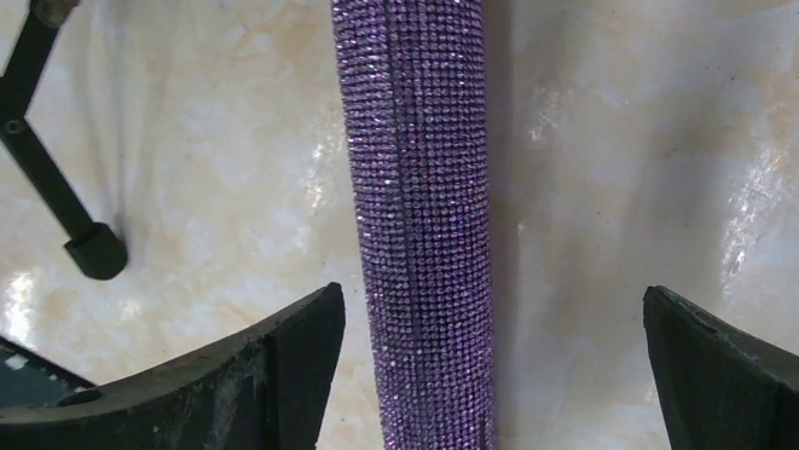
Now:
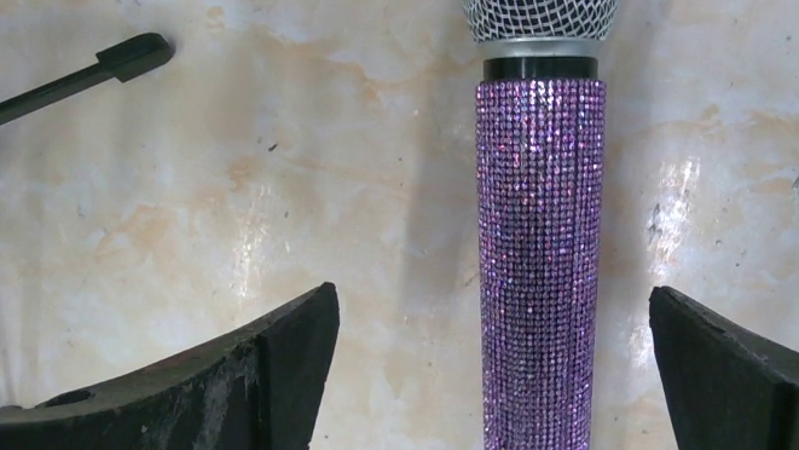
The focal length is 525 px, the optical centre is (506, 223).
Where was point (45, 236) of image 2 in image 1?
[180, 26]
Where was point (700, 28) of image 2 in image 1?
out of view
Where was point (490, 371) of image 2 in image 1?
moved
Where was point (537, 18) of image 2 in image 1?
out of view
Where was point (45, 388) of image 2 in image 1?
[156, 204]
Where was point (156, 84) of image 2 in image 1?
out of view
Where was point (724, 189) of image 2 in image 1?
out of view
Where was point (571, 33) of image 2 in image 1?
out of view
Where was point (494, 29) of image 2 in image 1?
out of view
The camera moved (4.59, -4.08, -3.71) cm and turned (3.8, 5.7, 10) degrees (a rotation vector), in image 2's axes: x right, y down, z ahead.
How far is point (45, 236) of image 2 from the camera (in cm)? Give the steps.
In image 1: (180, 26)
Lens distortion: too large to triangulate
Estimated depth ≈ 21.3 cm
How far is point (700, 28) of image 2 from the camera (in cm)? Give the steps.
In image 1: out of view, so can't triangulate
Estimated depth ≈ 18.0 cm
